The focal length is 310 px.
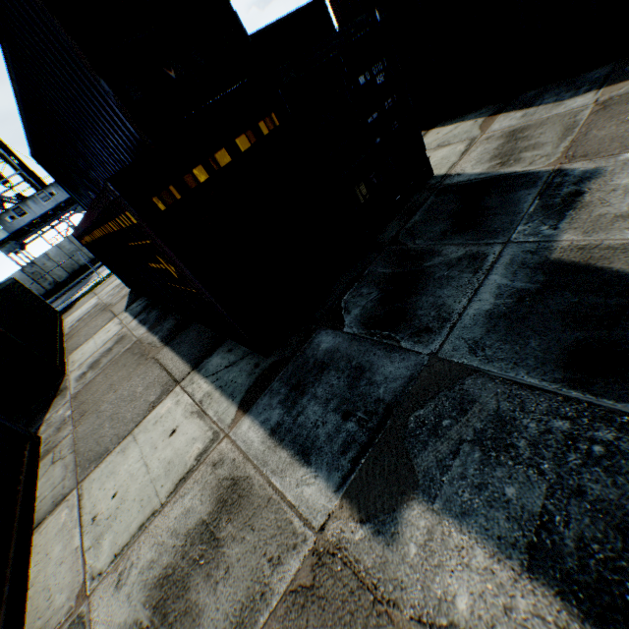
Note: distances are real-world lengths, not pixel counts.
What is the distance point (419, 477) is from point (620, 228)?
3380 millimetres

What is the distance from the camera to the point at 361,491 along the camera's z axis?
272cm

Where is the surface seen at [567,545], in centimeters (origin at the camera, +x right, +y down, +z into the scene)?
(152, 139, 189)

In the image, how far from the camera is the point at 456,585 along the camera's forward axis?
2.01 m

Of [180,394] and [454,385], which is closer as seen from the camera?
[454,385]

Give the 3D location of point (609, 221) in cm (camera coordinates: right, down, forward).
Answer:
(328, -103, 349)

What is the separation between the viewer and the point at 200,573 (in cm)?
292

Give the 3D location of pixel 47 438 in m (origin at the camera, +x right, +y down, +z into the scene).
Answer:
(-5.83, 2.72, 6.87)

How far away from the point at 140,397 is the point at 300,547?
15.6 feet

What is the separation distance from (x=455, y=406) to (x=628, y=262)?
86.3 inches

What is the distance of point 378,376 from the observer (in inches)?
139

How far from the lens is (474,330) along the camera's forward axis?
11.0 feet

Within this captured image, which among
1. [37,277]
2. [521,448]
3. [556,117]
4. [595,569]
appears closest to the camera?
[595,569]

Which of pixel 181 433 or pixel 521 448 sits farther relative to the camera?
pixel 181 433

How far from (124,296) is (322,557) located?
1439cm

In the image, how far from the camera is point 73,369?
31.9 feet

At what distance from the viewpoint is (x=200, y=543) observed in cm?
315

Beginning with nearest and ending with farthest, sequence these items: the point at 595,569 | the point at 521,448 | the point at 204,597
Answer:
the point at 595,569 → the point at 521,448 → the point at 204,597

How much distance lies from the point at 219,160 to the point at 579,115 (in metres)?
6.19

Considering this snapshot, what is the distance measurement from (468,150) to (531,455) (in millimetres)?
6571

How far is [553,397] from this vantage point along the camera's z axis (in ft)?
8.22

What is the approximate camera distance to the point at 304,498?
294 centimetres
